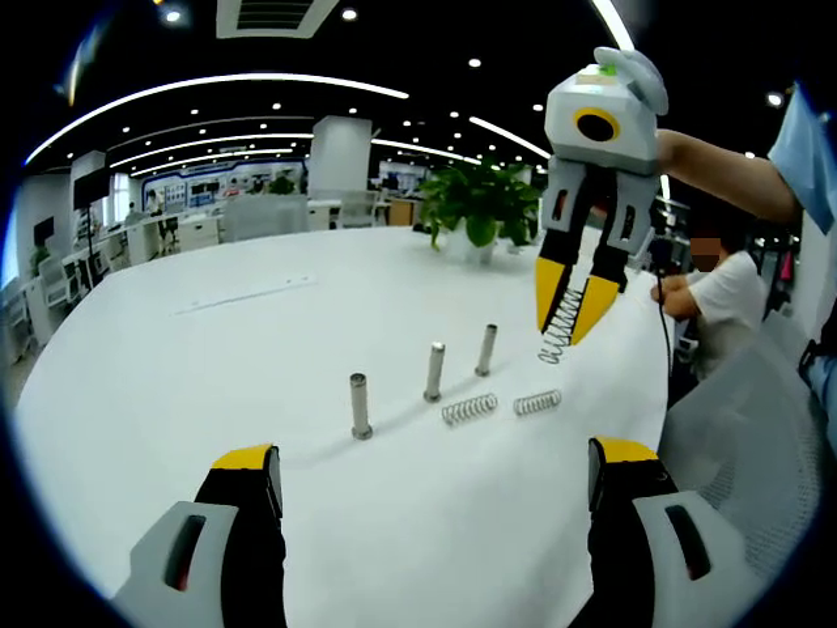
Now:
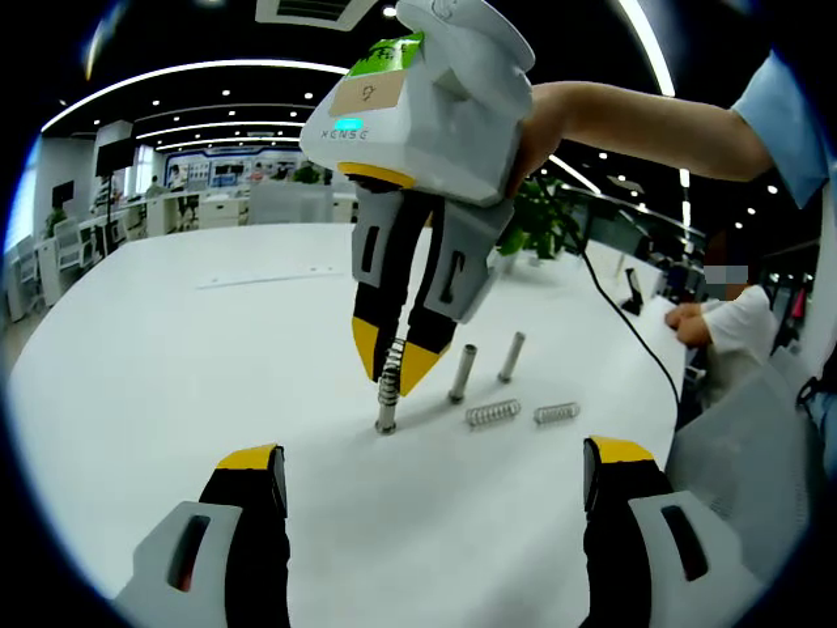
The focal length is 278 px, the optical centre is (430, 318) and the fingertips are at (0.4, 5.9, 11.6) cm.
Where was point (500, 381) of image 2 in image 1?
[476, 375]
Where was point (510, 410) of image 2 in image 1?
[487, 404]
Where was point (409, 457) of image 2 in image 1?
[390, 459]
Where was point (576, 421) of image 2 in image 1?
[558, 409]
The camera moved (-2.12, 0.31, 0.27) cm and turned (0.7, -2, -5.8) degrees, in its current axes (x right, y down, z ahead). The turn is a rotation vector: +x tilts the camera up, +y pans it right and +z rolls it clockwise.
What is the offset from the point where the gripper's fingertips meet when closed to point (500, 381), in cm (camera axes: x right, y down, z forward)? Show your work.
Same point in image 1: (476, 375)
Lens distortion: small
Corrected for the turn = (476, 375) rotated by (-0.7, 2, 5.8) degrees = (480, 384)
Disparity in x = 480 - 500 = -20 px
Pixels from centre = 480 - 430 = 50 px
Depth = (focal length × move right - pixels from centre × move ahead) / disparity = (278 × (-2.12) - 50 × 0.27) / (-20) = (-589.36 - 13.5) / (-20) = -602.86 / (-20) = 30.1 cm
Right of the camera ≈ 7.9 cm
Down from the camera ≈ 7.1 cm
From the fingertips = (right, down, depth) - fingertips = (7.9, 7.1, 30.1) - (0.4, 5.9, 11.6) = (7.5, 1.2, 18.5) cm
If I closed now, would that point be between the fingertips? no
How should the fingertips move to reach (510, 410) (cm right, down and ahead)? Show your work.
Same point in image 1: (487, 404)
Lens distortion: too large to triangulate
Depth ≈ 24.7 cm
Right of the camera ≈ 7.7 cm
Down from the camera ≈ 8.8 cm
From the fingertips = (right, down, depth) - fingertips = (7.7, 8.8, 24.7) - (0.4, 5.9, 11.6) = (7.3, 2.9, 13.1) cm
If I closed now, would that point be between the fingertips? no
